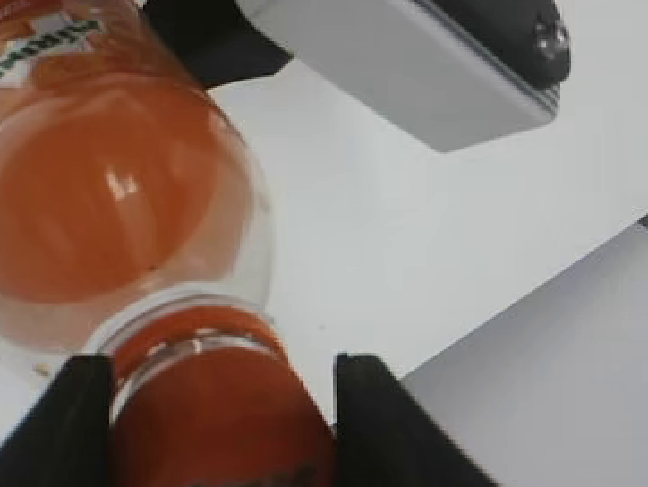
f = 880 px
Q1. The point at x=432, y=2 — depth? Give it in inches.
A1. 5.7

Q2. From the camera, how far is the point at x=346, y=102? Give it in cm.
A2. 38.0

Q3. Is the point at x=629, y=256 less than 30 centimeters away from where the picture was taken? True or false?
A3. false

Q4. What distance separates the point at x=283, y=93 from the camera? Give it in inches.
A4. 14.3

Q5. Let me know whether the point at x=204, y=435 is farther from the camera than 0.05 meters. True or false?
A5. true

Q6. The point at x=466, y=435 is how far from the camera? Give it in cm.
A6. 54.1

